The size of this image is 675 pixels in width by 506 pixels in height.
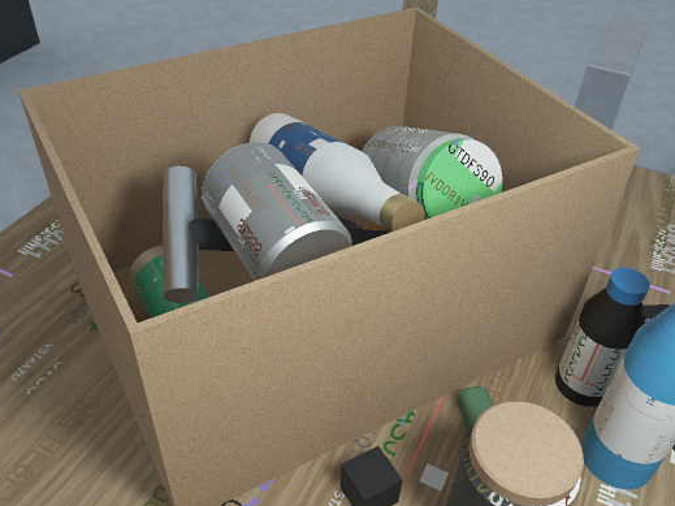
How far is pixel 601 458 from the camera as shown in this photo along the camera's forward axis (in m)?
0.54

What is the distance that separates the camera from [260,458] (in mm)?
515

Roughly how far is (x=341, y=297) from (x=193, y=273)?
0.13m

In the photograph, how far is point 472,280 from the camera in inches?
20.29

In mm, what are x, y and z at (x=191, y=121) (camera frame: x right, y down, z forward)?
(-140, -126, 651)

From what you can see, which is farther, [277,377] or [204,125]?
[204,125]

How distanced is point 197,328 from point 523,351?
36.3 centimetres

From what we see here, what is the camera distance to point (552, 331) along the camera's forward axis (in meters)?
0.65

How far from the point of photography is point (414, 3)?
5.926 ft

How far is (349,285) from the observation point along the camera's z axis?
440 millimetres

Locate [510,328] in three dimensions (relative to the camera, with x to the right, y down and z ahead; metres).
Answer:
(0.153, 0.067, 0.598)

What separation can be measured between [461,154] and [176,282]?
10.02 inches

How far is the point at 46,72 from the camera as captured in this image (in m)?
2.64

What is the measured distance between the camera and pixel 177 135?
0.65 metres

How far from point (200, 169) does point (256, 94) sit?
0.314 ft

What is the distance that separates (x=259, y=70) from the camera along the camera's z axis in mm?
655

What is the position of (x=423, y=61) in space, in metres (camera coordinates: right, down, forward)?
(0.092, -0.204, 0.724)

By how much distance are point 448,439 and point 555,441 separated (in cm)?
15.2

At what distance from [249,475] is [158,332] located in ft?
0.64
